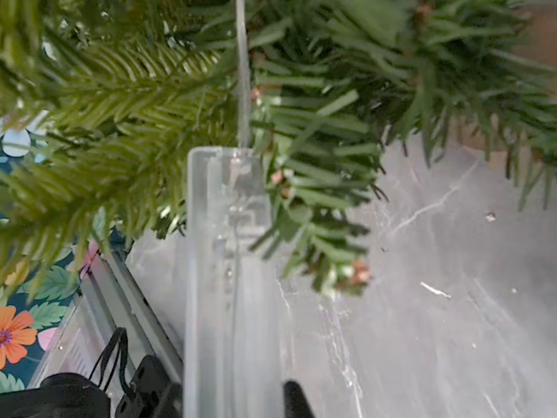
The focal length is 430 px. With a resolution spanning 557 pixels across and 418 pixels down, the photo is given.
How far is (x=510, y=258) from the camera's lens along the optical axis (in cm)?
25.6

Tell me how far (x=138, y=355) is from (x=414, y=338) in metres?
0.286

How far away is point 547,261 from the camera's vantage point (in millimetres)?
245

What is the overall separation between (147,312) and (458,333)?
1.023ft

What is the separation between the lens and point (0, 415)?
263mm

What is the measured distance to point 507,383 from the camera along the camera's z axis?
0.240 meters

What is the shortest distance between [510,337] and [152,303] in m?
0.330

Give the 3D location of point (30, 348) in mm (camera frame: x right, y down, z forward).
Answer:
(-358, 187, 595)

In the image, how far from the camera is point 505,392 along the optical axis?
9.46 inches

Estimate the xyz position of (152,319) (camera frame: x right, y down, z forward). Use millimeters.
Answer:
(-133, 106, 445)

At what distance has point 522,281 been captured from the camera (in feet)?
0.817

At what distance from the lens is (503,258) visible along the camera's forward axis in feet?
0.846

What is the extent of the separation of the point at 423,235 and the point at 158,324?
0.277 metres

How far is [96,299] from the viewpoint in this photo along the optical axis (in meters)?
0.540

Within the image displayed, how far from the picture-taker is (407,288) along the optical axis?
11.27 inches

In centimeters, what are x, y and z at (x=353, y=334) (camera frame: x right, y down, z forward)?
(4.7, 7.5, 29.9)

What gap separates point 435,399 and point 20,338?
1.825ft
